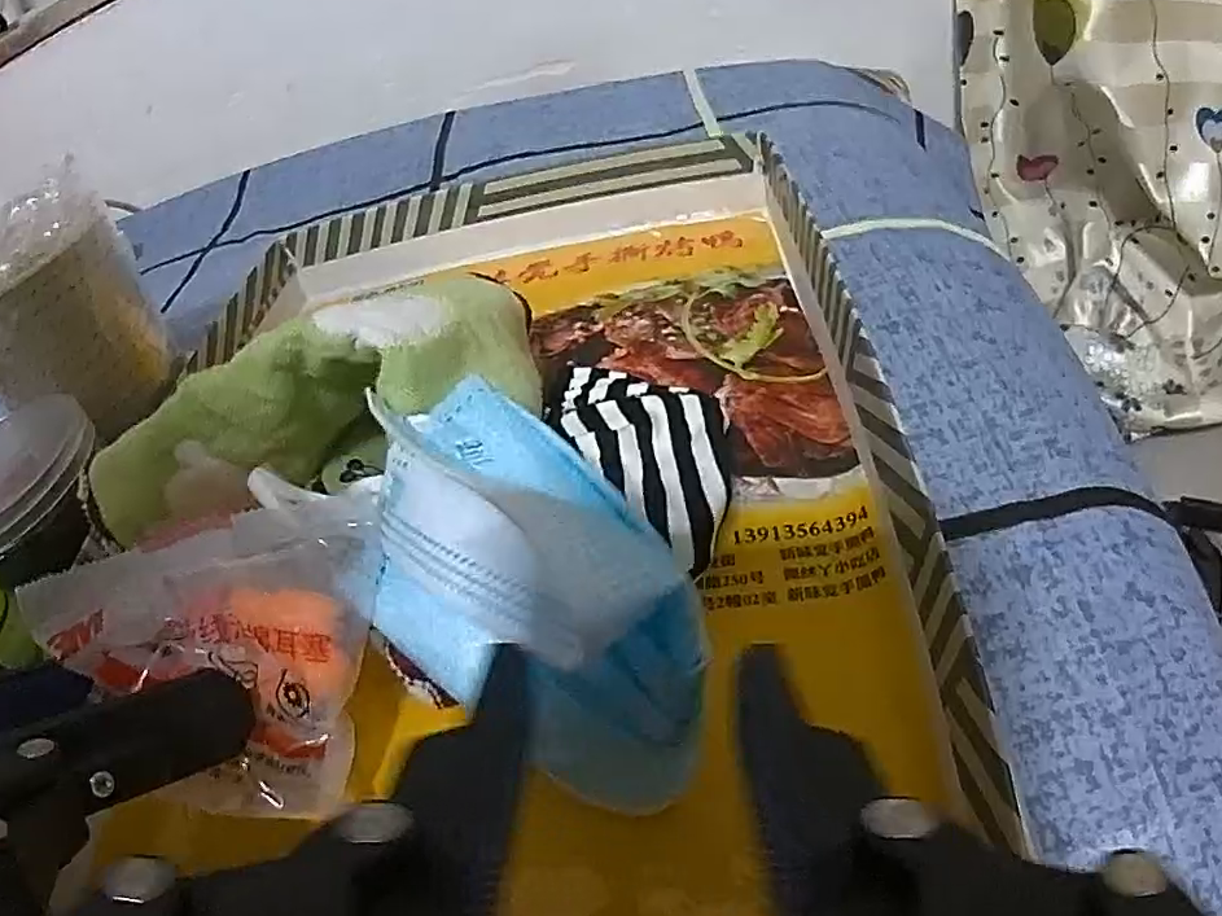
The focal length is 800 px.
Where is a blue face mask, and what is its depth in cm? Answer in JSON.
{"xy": [504, 538], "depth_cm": 13.5}
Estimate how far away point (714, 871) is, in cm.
14.2
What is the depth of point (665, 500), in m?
0.178
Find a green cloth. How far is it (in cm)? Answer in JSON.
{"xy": [281, 403], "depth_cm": 16.8}
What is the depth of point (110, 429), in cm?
24.5
